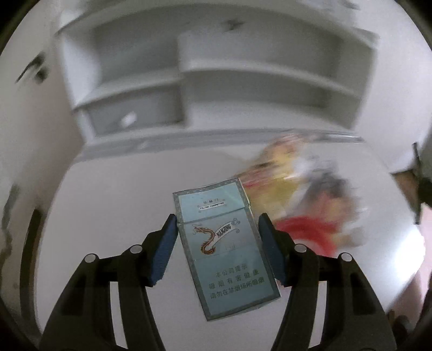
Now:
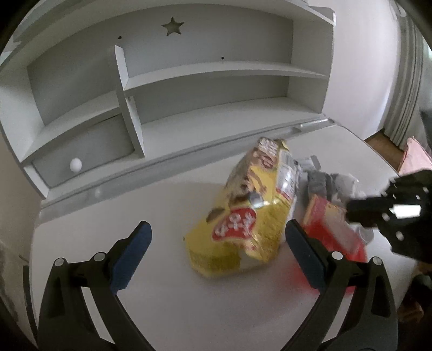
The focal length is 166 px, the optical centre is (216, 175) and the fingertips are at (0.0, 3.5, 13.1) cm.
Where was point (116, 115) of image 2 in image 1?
[173, 88]
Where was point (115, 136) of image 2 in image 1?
[167, 105]
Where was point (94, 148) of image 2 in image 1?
[145, 110]
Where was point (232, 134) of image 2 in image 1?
[270, 127]
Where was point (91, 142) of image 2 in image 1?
[144, 105]
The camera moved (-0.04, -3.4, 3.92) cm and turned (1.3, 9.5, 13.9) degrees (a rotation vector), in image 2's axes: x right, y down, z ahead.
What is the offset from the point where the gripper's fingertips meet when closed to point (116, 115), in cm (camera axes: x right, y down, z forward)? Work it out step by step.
Same point in image 1: (173, 88)
Lens distortion: too large to triangulate
Depth by eye ~ 21.3 cm
Right of the camera ~ -15.5 cm
Down from the camera ~ -9.3 cm
Offset = (right, down, depth) - fingertips = (-15.5, -9.3, 21.3) - (0.0, 3.5, 13.1) = (-15.5, -12.8, 8.2) cm
Between the fingers? no
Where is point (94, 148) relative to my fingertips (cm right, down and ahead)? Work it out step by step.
Same point in image 1: (145, 110)
Lens distortion: too large to triangulate
Depth by eye ~ 22.8 cm
Right of the camera ~ -21.2 cm
Down from the camera ~ -4.7 cm
Offset = (right, down, depth) - fingertips = (-21.2, -4.7, 22.8) - (0.0, 3.5, 13.1) = (-21.2, -8.2, 9.7) cm
Between the fingers? no
